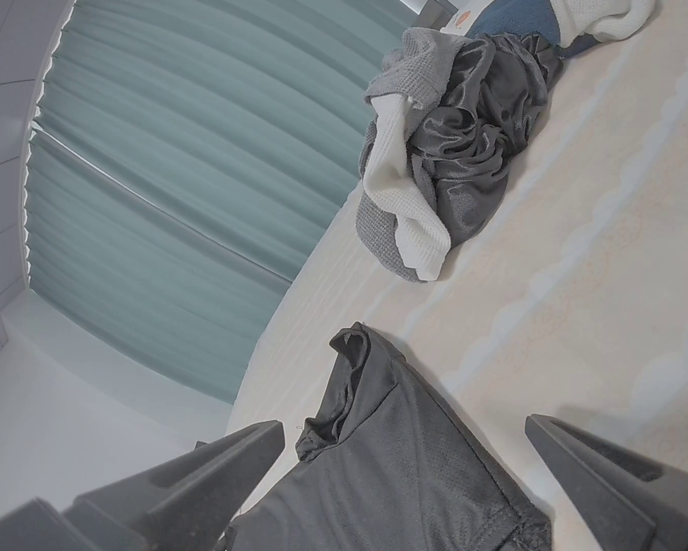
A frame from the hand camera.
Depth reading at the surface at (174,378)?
228.3 cm
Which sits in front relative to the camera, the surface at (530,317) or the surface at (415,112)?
The surface at (530,317)
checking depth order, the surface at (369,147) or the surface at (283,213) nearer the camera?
The surface at (369,147)
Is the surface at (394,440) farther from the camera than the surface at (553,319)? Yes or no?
Yes
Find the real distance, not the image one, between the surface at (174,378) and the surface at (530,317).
294.1 cm
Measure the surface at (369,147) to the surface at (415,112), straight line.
9.9 cm
